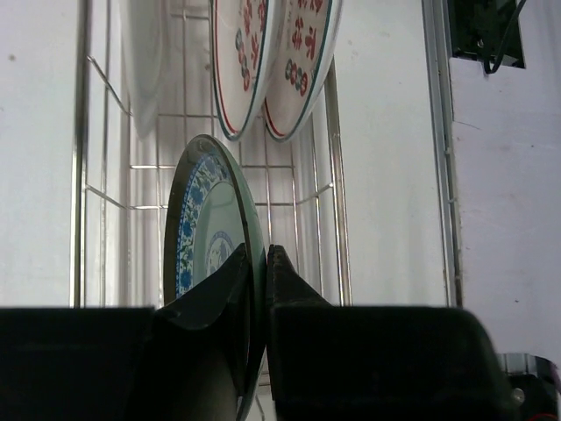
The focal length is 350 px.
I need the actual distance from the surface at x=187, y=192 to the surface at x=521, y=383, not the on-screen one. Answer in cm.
45.2 centimeters
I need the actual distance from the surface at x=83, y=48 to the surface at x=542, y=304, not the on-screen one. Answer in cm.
55.1 centimeters
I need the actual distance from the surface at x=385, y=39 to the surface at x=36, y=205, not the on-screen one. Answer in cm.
44.7 centimeters
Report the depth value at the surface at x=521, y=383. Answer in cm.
40.4 centimeters
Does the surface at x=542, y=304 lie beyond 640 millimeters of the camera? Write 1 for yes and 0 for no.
0
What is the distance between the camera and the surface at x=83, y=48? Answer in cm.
22.6 centimeters
